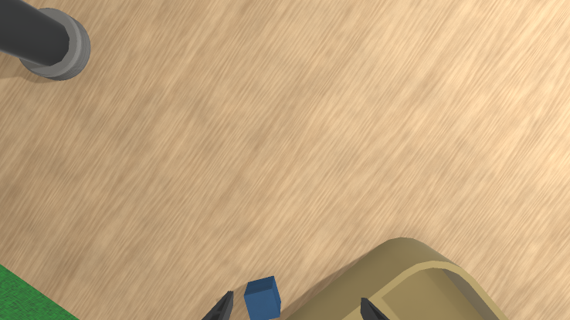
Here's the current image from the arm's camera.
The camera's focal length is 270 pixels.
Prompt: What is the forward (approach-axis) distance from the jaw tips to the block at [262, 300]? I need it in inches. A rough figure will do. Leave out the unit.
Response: 8

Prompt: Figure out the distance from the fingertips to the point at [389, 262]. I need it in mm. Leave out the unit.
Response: 219

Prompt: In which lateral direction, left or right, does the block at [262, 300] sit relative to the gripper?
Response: left

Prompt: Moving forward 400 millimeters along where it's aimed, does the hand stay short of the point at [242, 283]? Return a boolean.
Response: False

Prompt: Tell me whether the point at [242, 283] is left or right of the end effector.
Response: left

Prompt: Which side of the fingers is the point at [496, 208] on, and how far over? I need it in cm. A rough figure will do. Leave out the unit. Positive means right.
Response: +27

